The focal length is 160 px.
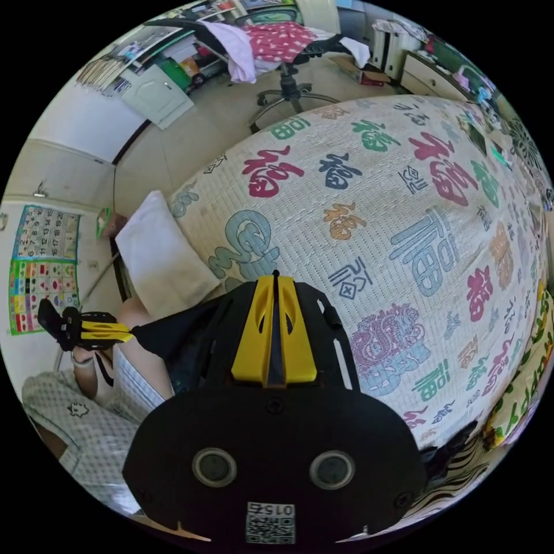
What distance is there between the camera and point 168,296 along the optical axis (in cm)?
26.6

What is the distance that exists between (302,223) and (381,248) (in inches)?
5.10

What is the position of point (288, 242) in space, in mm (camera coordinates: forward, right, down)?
(246, 16, -62)

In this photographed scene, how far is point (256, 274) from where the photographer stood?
25.6cm

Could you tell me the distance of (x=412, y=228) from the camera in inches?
7.87

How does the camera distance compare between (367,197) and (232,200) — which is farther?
(232,200)

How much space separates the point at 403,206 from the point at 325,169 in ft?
0.473

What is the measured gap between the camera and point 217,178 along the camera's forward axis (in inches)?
10.44

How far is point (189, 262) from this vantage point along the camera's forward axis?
10.08 inches

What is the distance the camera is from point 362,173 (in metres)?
0.216

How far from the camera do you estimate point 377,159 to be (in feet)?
0.682

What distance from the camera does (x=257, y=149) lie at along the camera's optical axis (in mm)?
250

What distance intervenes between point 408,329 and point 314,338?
24.5 cm

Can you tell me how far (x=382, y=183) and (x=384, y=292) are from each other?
0.181 meters

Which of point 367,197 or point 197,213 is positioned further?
point 197,213

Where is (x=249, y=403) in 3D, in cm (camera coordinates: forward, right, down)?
(4.5, -1.0, 4.0)

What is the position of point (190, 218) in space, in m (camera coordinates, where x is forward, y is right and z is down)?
(0.276, -0.173, -0.124)

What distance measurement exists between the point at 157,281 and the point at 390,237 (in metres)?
0.412

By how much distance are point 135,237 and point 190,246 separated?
0.139 metres

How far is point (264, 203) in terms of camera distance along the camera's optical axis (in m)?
0.251
